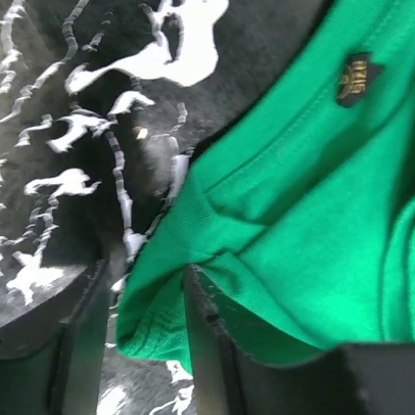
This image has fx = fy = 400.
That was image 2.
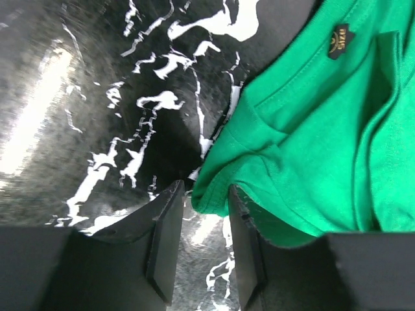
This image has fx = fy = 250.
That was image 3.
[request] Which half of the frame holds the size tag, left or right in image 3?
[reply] Right
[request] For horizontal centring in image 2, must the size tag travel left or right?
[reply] Left
